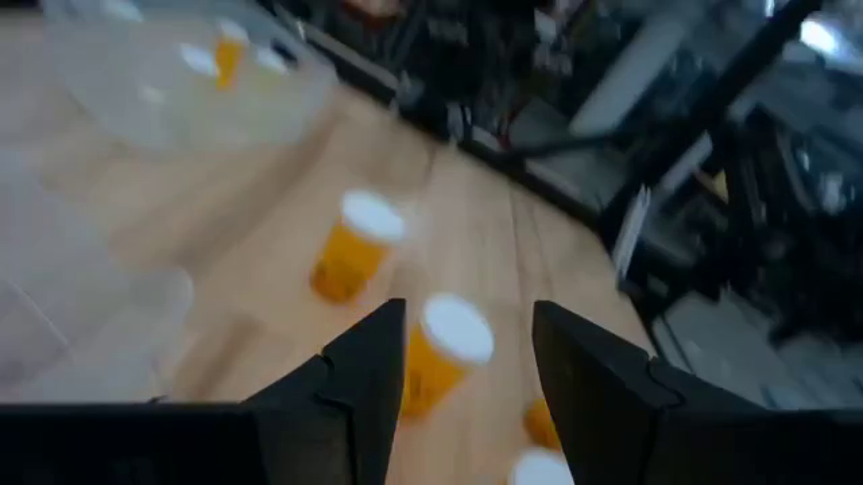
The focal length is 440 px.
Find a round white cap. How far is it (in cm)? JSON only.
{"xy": [370, 214], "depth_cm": 29.3}
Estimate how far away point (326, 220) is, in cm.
38.2
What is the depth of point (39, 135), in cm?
27.9
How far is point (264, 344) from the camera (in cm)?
25.5
